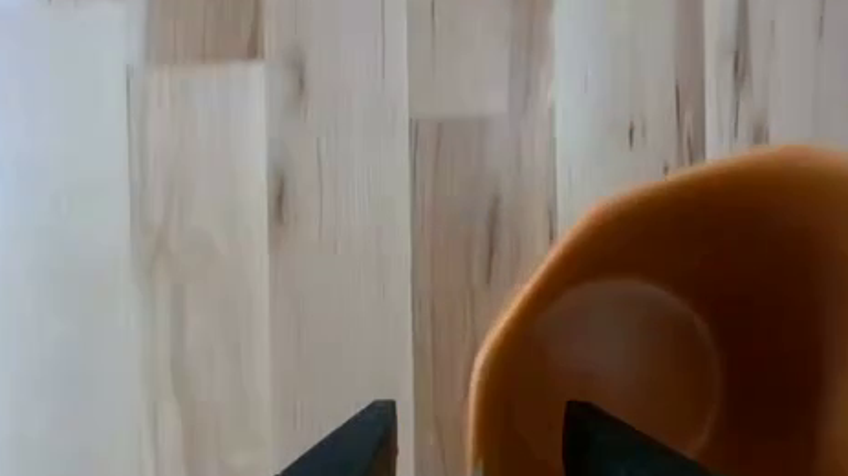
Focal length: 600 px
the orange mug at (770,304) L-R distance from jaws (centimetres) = 6.5 right
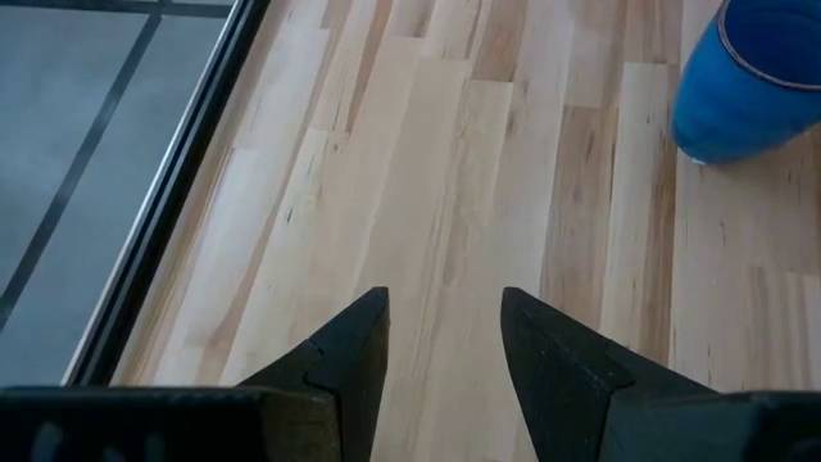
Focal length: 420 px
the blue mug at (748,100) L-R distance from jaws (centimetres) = 18.1 right
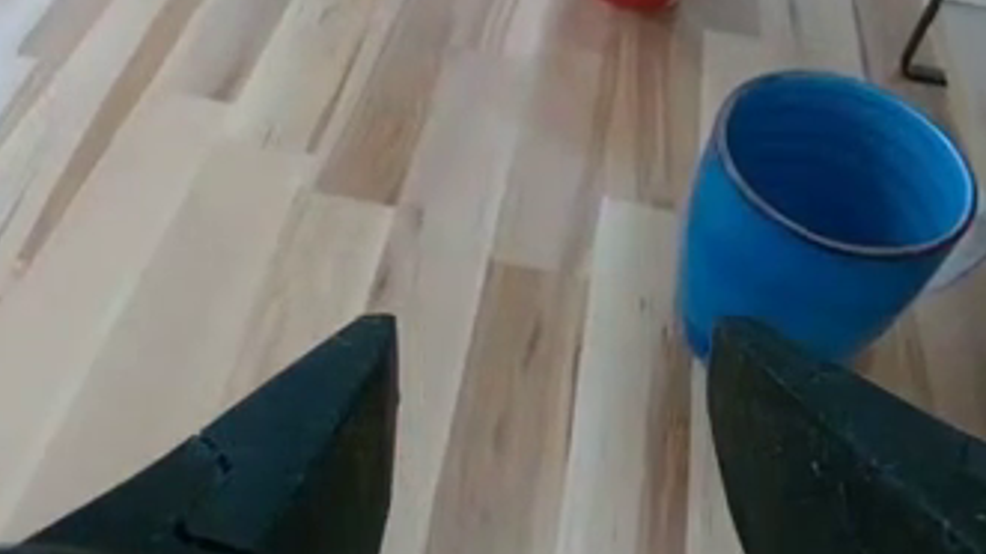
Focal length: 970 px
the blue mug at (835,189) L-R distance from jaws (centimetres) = 12.4 right
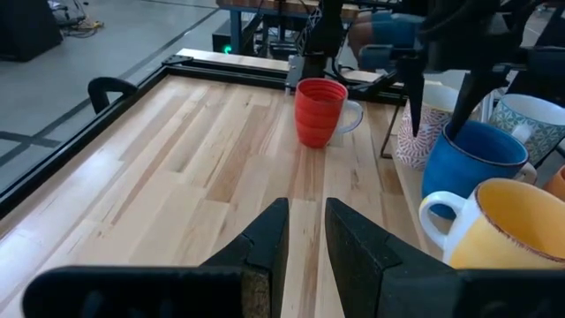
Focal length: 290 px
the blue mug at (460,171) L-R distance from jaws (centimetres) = 17.8 right
